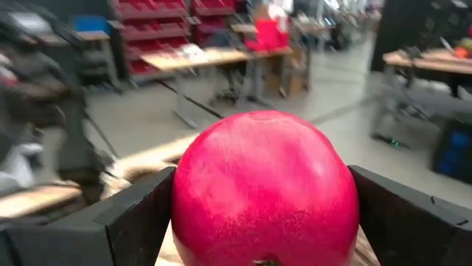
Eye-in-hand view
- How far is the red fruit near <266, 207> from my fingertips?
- 1.4 inches
